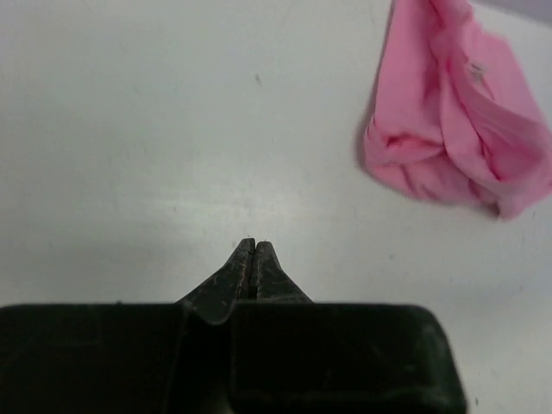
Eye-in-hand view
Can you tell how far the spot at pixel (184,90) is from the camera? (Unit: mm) 348
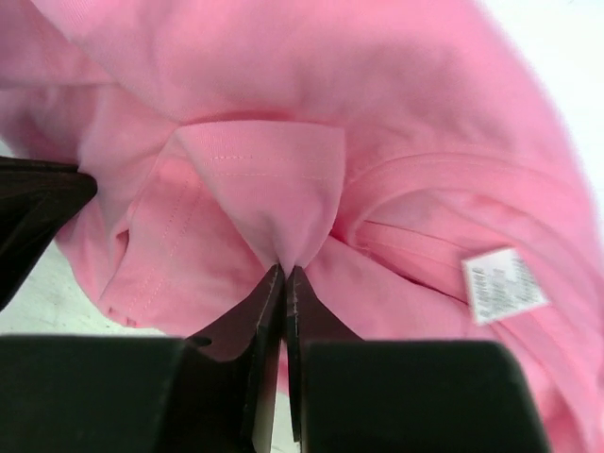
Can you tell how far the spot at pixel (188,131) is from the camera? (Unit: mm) 154
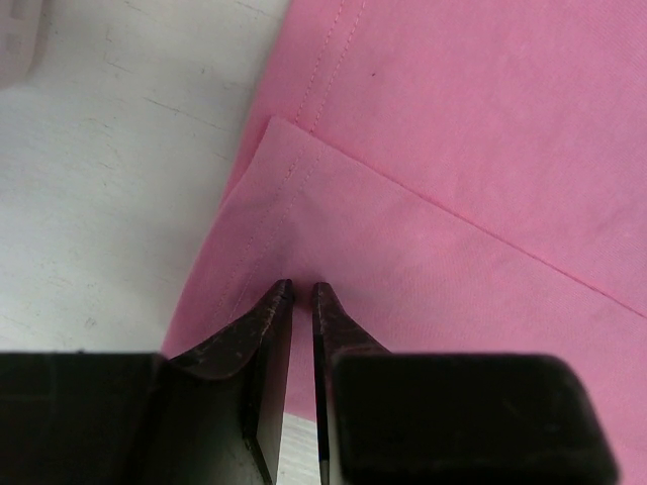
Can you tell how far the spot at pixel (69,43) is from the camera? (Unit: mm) 134
